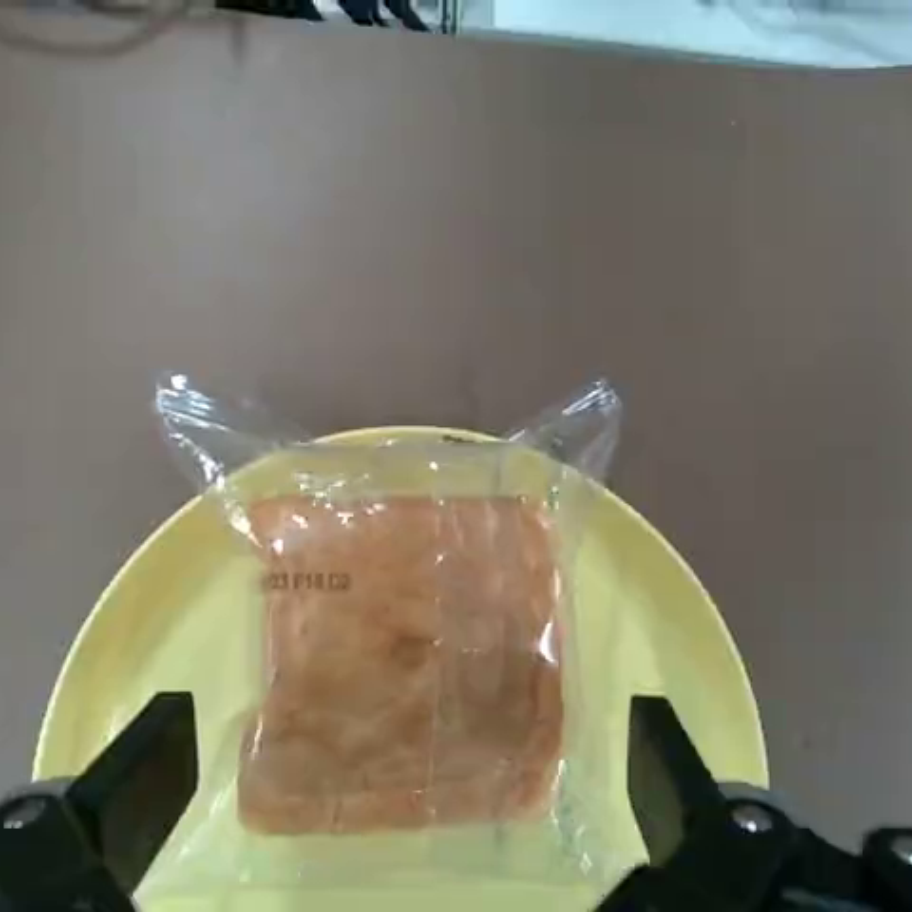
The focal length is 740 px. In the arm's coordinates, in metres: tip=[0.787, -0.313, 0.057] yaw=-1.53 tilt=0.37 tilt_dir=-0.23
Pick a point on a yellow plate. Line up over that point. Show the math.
Yellow plate: pixel (168, 627)
Going straight down, the gripper lands at: (411, 693)
Offset right in the image ≈ -0.067 m
Offset up in the image ≈ 0.017 m
Image right, in the arm's axes = (cos(yaw), sin(yaw)) = (cos(-1.53), sin(-1.53)) = (0.041, -0.999)
Image up, in the arm's axes = (-sin(yaw), cos(yaw)) = (0.999, 0.041)
Move = offset right * image right + offset up * image up = -0.067 * (0.041, -0.999) + 0.017 * (0.999, 0.041) = (0.014, 0.068) m
Goal = tip + move = (0.787, -0.313) + (0.014, 0.068) = (0.801, -0.245) m
Distance to move = sqrt(0.014^2 + 0.068^2) = 0.069 m
Lined up already (within 0.02 m)? 0.069 >= 0.02, so no
